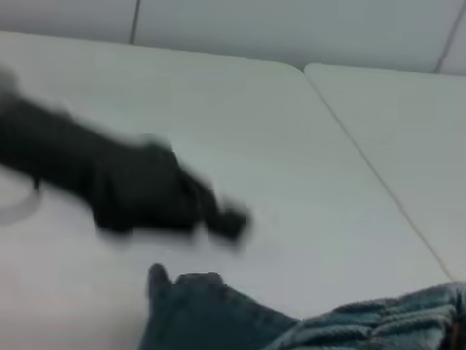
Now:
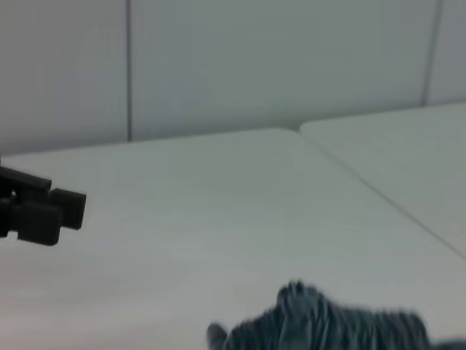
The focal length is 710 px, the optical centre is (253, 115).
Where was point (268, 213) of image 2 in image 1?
[246, 154]
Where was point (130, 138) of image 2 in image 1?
[132, 40]
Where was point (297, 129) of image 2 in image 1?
[301, 68]
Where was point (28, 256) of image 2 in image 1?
hidden
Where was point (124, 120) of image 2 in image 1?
[130, 20]
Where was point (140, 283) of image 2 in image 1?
hidden
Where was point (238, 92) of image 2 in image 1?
[250, 18]
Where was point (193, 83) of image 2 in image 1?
out of view
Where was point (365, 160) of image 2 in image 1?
[358, 119]
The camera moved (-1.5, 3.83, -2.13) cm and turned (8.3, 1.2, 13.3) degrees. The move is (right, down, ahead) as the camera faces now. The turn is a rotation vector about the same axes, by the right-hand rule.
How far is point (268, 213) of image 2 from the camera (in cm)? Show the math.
In image 1: (246, 154)
Lens distortion: small
With the camera's turn undone = (246, 154) rotated by (-8.3, -1.2, -13.3) degrees = (252, 260)
Disparity in y = 260 − 213 = 47 px
Pixels from centre = 260 − 115 = 145 px
Depth = (focal length × move down − pixels from centre × move ahead) / disparity = (710 × 3.83 − 145 × (-2.13)) / 47 = (2719.3 − (-308.85)) / 47 = 3028.15 / 47 = 64.4 cm
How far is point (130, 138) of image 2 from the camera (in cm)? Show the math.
In image 1: (132, 40)
Lens distortion: small
With the camera's turn undone = (132, 40) rotated by (-8.3, -1.2, -13.3) degrees = (115, 174)
Disparity in y = 174 − 138 = 36 px
Pixels from centre = 174 − 115 = 59 px
Depth = (focal length × move down − pixels from centre × move ahead) / disparity = (710 × 3.83 − 59 × (-2.13)) / 36 = (2719.3 − (-125.67)) / 36 = 2844.97 / 36 = 79.0 cm
